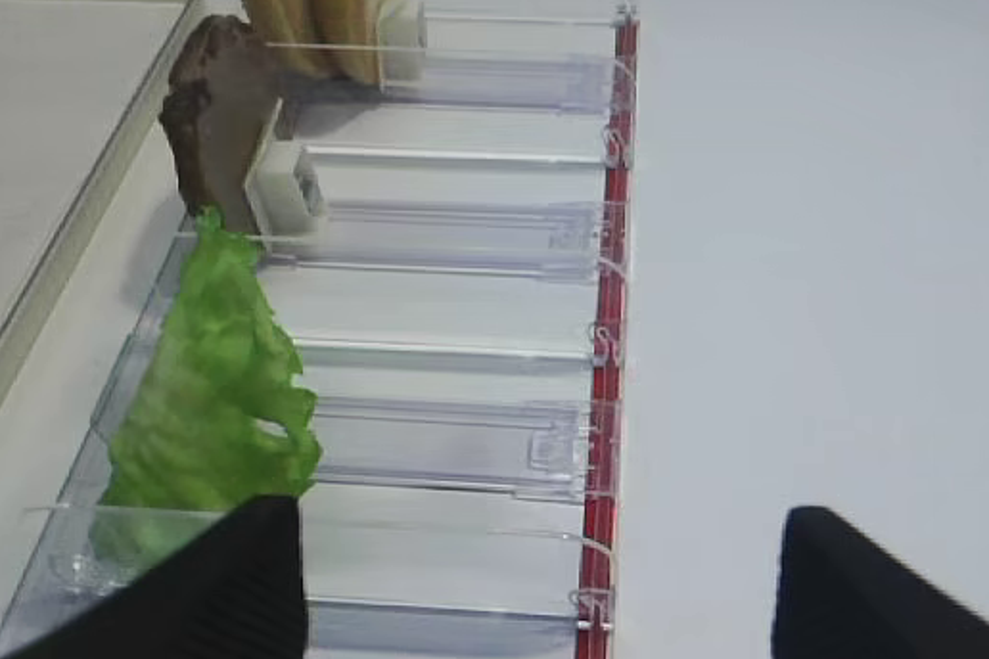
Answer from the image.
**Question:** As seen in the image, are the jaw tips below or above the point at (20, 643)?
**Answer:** Above

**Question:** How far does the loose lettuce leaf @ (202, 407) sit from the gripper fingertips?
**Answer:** Roughly 19.2 cm

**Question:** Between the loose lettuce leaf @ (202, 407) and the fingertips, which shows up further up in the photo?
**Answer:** The loose lettuce leaf @ (202, 407)

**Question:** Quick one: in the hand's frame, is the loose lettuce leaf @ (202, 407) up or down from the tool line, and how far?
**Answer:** 5.0 cm down

